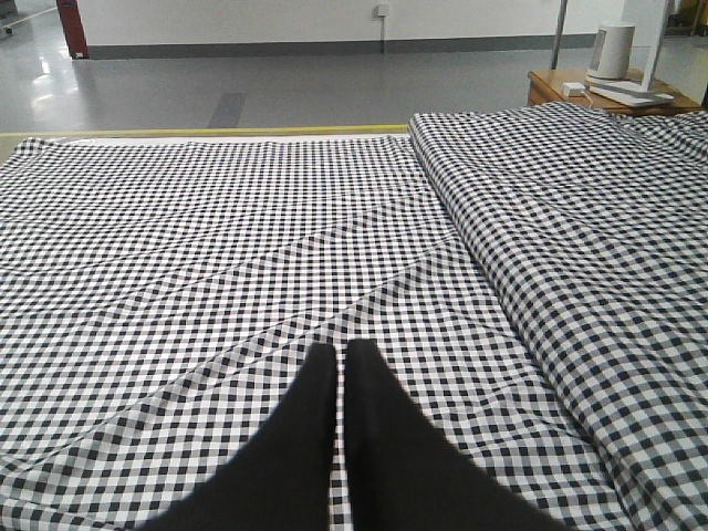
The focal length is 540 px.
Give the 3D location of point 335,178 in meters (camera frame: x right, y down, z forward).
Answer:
(-0.013, -0.150, 1.231)

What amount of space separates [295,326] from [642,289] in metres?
0.468

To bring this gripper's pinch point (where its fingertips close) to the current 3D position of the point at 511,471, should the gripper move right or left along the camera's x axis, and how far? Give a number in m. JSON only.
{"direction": "right", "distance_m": 0.179}

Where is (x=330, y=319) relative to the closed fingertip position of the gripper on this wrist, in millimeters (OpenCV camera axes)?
(-17, 80, 677)

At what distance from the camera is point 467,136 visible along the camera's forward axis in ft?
4.115

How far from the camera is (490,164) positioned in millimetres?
1118

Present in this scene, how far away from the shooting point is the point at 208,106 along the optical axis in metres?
3.437

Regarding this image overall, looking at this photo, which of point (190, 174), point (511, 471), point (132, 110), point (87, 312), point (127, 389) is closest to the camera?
point (511, 471)

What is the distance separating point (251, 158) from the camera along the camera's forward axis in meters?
1.344

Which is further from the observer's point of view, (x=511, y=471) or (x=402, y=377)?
(x=402, y=377)

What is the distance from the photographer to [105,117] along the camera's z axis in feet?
11.029

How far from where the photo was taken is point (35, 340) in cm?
77.9

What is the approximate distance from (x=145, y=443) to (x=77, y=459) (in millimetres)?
69

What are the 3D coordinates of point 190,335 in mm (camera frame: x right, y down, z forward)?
(-215, 130, 778)

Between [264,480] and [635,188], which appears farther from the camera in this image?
[635,188]

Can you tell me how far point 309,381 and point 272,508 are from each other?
36mm

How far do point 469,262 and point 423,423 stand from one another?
33.45 inches

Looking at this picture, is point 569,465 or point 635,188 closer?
point 569,465

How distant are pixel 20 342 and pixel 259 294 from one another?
1.121 ft

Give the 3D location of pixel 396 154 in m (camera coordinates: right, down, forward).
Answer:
(0.137, -0.225, 1.350)

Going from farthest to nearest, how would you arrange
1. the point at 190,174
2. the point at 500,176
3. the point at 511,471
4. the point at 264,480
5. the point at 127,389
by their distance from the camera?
1. the point at 190,174
2. the point at 500,176
3. the point at 127,389
4. the point at 511,471
5. the point at 264,480

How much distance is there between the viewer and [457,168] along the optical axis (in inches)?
43.09

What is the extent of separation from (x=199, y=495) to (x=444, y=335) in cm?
73.1

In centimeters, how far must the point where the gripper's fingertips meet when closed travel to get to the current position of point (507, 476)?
53.2

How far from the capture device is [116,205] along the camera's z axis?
1139 mm

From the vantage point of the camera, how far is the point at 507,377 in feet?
2.282

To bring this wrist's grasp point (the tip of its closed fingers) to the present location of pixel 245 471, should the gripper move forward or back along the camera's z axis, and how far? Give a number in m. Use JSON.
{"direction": "back", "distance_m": 0.051}
